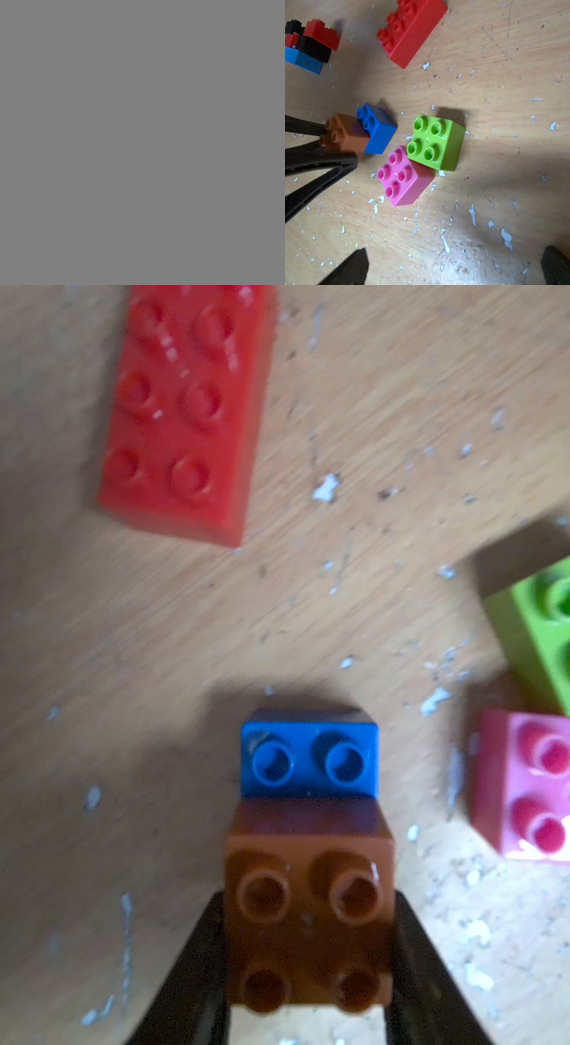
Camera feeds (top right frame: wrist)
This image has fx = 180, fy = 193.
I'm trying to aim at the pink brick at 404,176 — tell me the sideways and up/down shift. 3.4cm left, 1.5cm up
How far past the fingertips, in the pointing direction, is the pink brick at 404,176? 4.9cm
